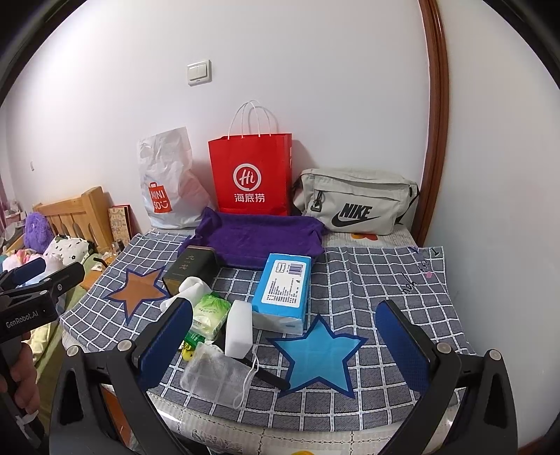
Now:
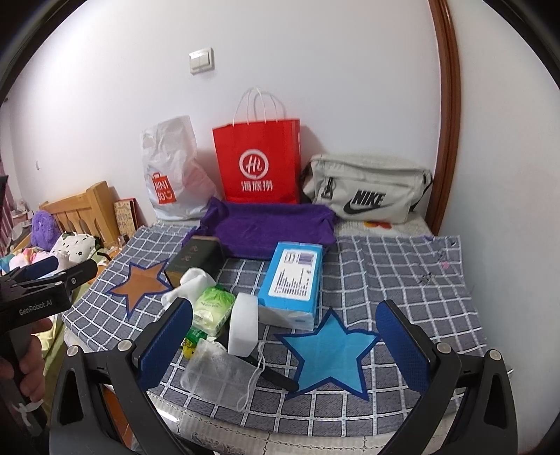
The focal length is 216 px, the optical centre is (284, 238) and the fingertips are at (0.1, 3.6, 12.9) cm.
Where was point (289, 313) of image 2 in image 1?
[280, 318]
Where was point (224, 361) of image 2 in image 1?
[221, 362]
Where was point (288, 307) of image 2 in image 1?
[279, 313]
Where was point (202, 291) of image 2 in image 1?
[199, 298]
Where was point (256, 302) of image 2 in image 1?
[250, 309]
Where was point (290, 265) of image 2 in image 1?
[281, 275]
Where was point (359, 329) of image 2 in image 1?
[345, 333]
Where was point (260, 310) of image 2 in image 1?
[254, 316]
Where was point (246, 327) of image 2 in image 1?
[242, 331]
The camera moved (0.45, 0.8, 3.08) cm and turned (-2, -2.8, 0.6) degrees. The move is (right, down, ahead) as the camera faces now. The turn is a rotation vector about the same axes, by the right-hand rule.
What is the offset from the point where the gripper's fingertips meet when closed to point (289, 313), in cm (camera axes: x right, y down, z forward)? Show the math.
Same point in image 1: (280, 318)
Lens distortion: small
Without the rotation = (280, 318) rotated by (2, 2.8, -0.6) degrees = (291, 310)
Disparity in y = 310 - 313 = -3 px, too small to triangulate
Depth by eye ~ 30.4 cm
Right of the camera ~ 0.7 cm
Down from the camera ~ 11.0 cm
From the fingertips = (right, down, depth) - fingertips = (0.7, 11.0, 30.4) - (0.1, 3.6, 12.9) = (0.6, 7.4, 17.5) cm
Is that point where the fingertips would close? no
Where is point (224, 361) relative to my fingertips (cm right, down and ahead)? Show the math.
Same point in image 1: (221, 362)
Lens distortion: too large to triangulate
Depth by eye ~ 26.4 cm
Right of the camera ~ -8.6 cm
Down from the camera ~ 17.6 cm
From the fingertips = (right, down, depth) - fingertips = (-8.6, 17.6, 26.4) - (0.1, 3.6, 12.9) = (-8.7, 14.0, 13.5) cm
Is that point where the fingertips would close? no
